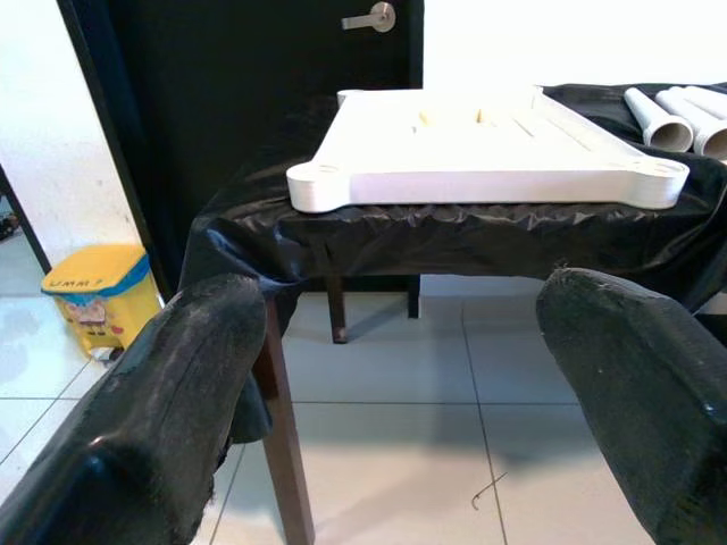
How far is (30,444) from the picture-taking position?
3.316 feet

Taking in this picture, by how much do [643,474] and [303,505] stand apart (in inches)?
30.34

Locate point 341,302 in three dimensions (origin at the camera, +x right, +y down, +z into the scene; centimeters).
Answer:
(-8.0, 8.3, 123.2)

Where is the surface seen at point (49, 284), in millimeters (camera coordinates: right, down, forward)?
(-826, 32, 1153)

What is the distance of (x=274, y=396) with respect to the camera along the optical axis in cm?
58.9

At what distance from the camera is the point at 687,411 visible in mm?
61

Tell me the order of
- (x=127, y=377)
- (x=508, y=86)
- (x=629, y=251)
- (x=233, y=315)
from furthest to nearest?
(x=508, y=86), (x=629, y=251), (x=233, y=315), (x=127, y=377)

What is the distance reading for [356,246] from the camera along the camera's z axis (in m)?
0.468

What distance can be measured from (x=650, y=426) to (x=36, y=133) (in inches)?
57.30

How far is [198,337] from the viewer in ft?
0.234

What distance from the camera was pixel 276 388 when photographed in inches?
22.95

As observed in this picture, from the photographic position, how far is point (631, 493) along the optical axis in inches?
2.91

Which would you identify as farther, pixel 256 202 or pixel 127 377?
pixel 256 202

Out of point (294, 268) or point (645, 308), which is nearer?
point (645, 308)

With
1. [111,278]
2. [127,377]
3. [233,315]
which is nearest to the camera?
[127,377]

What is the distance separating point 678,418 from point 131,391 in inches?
2.94

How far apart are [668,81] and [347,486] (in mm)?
1093

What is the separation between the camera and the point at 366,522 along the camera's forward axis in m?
0.845

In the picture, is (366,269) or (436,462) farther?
(436,462)

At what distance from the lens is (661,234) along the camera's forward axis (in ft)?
1.416

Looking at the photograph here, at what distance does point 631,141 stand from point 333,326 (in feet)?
2.804

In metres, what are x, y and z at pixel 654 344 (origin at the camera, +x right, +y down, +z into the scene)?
(0.042, 0.011, 0.068)

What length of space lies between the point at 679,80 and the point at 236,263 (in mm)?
1040
